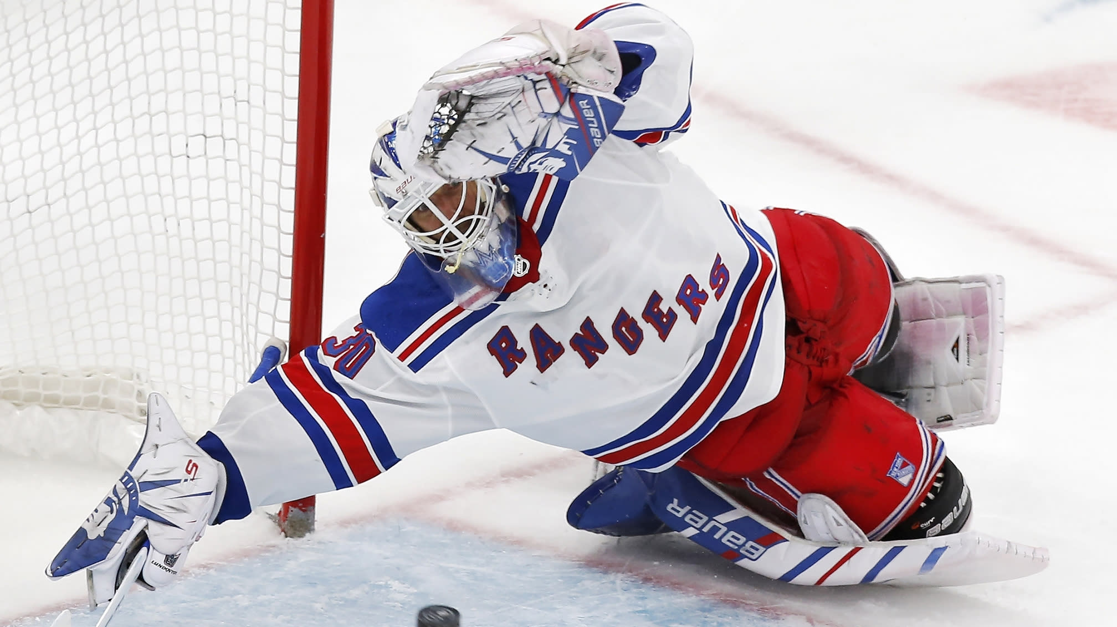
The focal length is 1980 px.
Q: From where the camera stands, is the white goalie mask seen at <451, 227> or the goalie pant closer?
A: white goalie mask
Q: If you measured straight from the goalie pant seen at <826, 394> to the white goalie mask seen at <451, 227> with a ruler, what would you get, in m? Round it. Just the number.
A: 0.9
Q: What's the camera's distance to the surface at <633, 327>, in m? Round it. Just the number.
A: 3.3
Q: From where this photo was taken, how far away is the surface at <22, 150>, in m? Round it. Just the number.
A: 4.1
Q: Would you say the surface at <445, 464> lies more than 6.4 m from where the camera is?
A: no
